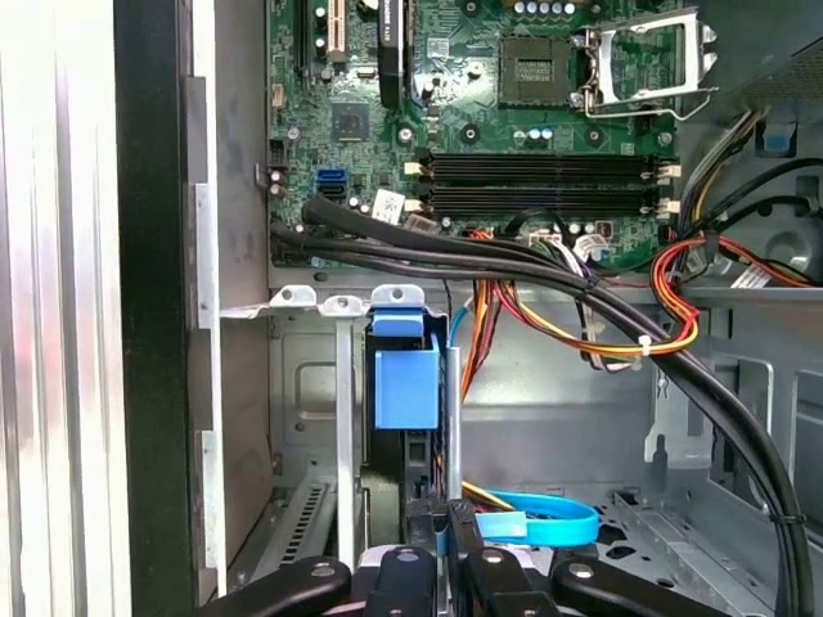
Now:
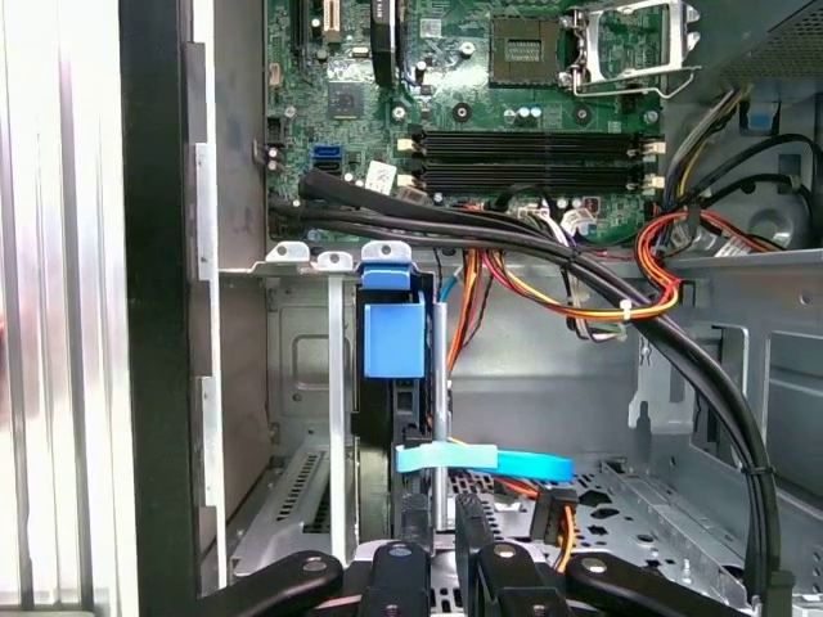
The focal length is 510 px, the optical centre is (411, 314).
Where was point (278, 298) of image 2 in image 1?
[280, 325]
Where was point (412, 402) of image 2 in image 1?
[424, 453]
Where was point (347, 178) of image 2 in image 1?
[352, 202]
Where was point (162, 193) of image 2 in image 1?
[160, 237]
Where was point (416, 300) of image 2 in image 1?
[429, 345]
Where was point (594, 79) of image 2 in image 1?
[607, 99]
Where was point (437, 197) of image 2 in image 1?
[446, 222]
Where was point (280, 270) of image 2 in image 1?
[285, 311]
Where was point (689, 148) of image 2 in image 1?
[705, 171]
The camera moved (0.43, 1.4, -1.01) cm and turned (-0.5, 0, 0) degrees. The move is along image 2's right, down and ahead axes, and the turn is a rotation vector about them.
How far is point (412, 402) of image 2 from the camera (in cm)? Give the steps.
In image 1: (424, 453)
Lens distortion: small
With the camera's turn undone = (424, 453) rotated by (0.5, 0, 0) degrees = (424, 448)
Shift in y = 448 − 402 = 46 px
Pixels from centre = 448 − 314 = 134 px
Depth = (focal length × move down − pixels from centre × move ahead) ÷ shift = (510 × 1.4 − 134 × (-1.01)) ÷ 46 = (714 − (-135.34)) ÷ 46 = 849.34 ÷ 46 = 18.5 cm
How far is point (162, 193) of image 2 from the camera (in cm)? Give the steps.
In image 1: (160, 237)
Lens distortion: small
With the camera's turn undone = (160, 237) rotated by (0.5, 0, 0) degrees = (160, 232)
Shift in y = 232 − 193 = 39 px
Pixels from centre = 232 − 314 = -82 px
Depth = (focal length × move down − pixels from centre × move ahead) ÷ shift = (510 × 1.4 − (-82) × (-1.01)) ÷ 39 = (714 − 82.82) ÷ 39 = 631.18 ÷ 39 = 16.2 cm
